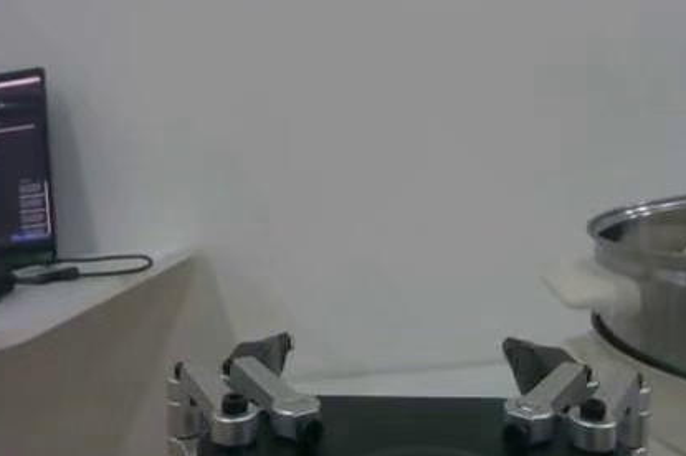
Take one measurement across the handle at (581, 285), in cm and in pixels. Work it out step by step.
Real size ≈ 5.7 cm
Opposite edges: (549, 285), (638, 285)
Apparent size = 638 - 549 = 89 px
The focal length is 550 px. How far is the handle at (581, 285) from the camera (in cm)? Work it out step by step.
Distance from the camera = focal length × real size / apparent size = 550 × 5.7 / 89 = 35.2 cm
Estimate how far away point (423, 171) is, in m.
0.697
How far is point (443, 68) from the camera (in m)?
0.680
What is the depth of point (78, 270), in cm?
58.7
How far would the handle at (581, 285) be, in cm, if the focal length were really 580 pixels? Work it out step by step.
Distance from the camera = focal length × real size / apparent size = 580 × 5.7 / 89 = 37.1 cm
